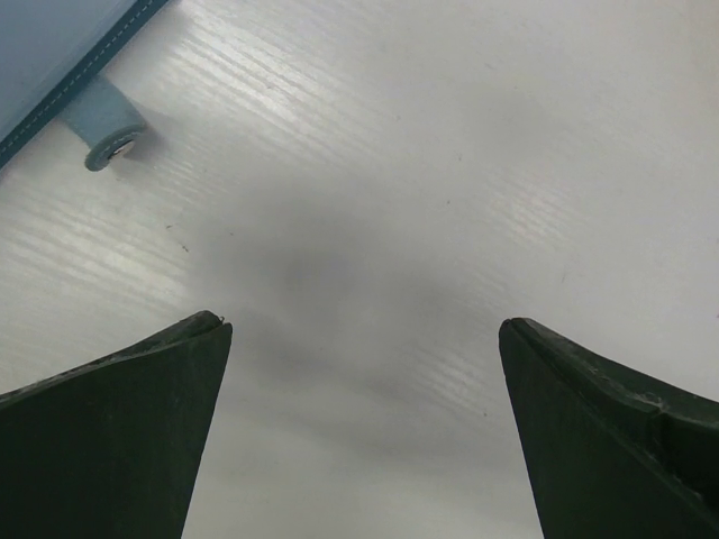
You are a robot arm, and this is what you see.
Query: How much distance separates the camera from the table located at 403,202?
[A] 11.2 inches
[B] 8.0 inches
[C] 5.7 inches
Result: [B] 8.0 inches
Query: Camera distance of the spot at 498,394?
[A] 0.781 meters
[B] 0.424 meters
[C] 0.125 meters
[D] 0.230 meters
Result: [D] 0.230 meters
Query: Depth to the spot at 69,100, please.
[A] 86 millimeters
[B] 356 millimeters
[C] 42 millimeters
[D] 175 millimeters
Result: [D] 175 millimeters
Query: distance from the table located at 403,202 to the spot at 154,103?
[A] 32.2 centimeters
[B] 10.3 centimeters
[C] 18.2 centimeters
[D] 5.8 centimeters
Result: [B] 10.3 centimeters
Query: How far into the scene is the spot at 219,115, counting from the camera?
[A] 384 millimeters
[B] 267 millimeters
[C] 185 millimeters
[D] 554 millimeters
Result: [C] 185 millimeters
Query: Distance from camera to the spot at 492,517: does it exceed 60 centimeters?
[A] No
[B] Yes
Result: [A] No
